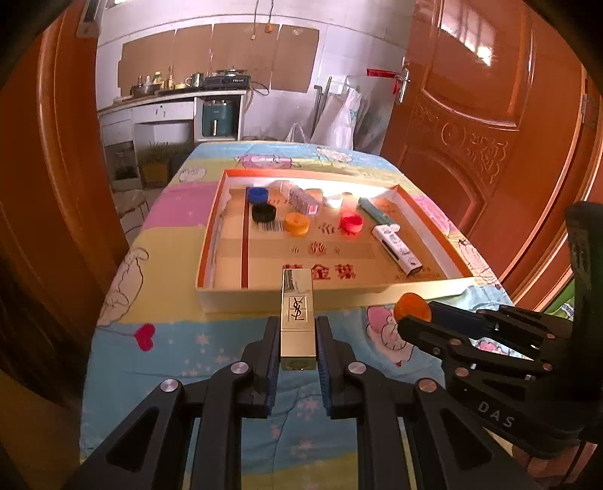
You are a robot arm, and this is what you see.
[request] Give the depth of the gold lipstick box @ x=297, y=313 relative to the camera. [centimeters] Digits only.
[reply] 11.8
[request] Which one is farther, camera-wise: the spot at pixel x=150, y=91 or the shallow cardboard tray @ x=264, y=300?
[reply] spot at pixel x=150, y=91
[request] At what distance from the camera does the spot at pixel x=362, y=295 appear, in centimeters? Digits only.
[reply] 19.6
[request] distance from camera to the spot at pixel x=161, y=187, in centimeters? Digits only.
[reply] 153.6
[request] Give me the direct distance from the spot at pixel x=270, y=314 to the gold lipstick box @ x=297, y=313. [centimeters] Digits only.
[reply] 7.9
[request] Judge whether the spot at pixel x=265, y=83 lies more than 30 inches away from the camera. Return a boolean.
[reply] true
